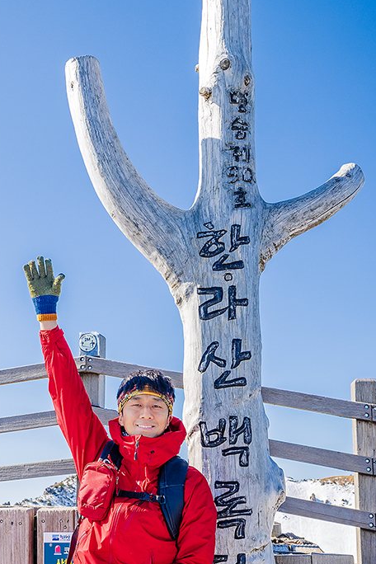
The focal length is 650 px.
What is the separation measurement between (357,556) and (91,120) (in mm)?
4166

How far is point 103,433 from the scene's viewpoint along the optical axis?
301 cm

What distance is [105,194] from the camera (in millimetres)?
3391

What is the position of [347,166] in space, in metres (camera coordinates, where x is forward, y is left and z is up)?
(3.77, -0.84, 0.59)

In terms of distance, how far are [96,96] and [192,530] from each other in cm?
224

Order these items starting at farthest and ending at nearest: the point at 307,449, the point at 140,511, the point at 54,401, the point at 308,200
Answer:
the point at 307,449 > the point at 308,200 > the point at 54,401 > the point at 140,511

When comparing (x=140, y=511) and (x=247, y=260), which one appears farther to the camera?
(x=247, y=260)

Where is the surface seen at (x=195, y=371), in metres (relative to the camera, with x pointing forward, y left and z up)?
(3.15, -0.03, -0.44)

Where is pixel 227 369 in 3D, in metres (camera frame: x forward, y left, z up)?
(3.08, -0.19, -0.42)

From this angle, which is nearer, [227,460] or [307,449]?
[227,460]

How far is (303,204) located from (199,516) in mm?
1742

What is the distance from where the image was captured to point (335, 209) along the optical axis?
367 centimetres

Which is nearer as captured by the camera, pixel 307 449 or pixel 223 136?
pixel 223 136

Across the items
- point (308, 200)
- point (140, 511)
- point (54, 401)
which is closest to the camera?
point (140, 511)

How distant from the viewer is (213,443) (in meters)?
2.99

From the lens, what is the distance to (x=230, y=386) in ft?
10.0

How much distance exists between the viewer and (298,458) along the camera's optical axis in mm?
5281

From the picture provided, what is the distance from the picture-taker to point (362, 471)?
5.35 meters

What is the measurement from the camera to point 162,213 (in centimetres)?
338

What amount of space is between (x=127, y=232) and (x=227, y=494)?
1.40 m

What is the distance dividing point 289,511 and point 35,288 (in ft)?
9.79

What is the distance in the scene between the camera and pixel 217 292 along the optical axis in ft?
10.6

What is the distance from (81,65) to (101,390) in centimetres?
264
